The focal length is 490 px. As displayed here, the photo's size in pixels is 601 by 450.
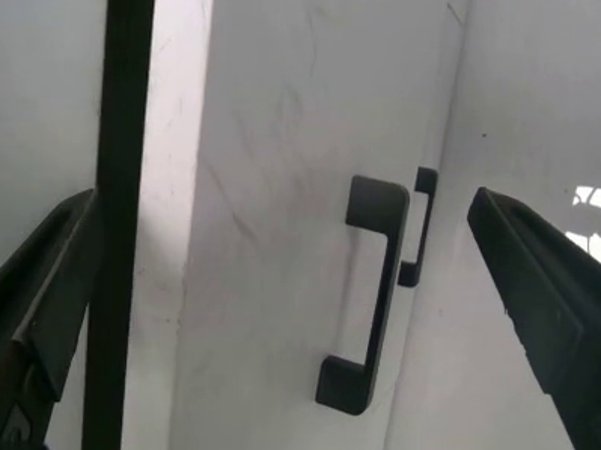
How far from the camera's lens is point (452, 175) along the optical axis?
0.621m

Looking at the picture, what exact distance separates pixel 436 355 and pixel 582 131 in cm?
30.9

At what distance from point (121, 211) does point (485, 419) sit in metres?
0.613

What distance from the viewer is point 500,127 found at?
1.948ft

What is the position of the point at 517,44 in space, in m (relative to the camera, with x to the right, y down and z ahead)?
(0.241, -0.203, 0.580)

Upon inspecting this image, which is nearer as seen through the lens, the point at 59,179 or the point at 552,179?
the point at 59,179

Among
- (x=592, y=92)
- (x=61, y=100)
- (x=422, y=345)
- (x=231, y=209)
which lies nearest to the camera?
(x=61, y=100)

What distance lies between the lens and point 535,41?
0.573 m

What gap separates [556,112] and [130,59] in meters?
0.551

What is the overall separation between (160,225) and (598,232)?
557 millimetres

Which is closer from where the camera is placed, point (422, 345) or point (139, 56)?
point (139, 56)

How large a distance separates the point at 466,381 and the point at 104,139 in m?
0.603

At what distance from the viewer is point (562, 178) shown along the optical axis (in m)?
0.570

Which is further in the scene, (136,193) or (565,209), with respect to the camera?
(565,209)

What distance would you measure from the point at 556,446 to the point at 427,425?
0.478ft

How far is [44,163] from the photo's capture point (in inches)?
4.77

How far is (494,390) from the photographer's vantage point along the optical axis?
0.618 meters

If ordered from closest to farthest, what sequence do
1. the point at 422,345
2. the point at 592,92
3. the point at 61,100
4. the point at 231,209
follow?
the point at 61,100 → the point at 231,209 → the point at 592,92 → the point at 422,345

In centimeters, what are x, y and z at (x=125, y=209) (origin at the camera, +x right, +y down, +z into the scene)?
(-4.8, -0.4, 13.2)

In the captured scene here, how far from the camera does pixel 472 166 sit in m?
0.611

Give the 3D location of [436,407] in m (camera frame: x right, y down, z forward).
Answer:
(0.172, 0.234, 0.651)

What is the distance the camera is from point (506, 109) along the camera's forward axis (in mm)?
590

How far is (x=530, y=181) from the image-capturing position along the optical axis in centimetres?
58.4
